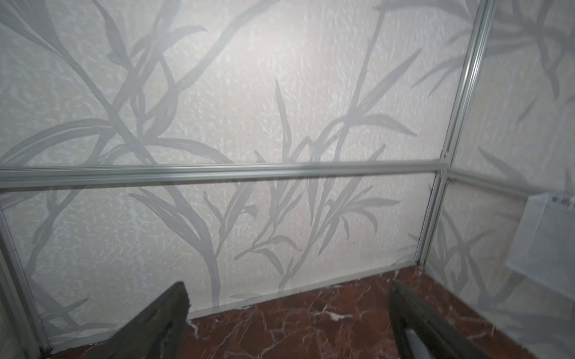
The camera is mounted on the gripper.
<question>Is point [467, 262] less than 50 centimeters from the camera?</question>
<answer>no</answer>
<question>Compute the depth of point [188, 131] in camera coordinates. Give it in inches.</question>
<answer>18.4 inches</answer>
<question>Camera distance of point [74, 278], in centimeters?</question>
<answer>46.7 centimeters</answer>
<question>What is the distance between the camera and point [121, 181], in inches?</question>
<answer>16.4 inches</answer>
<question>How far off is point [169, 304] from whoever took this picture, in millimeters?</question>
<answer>82 millimeters</answer>
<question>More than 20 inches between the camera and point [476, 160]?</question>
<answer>yes</answer>
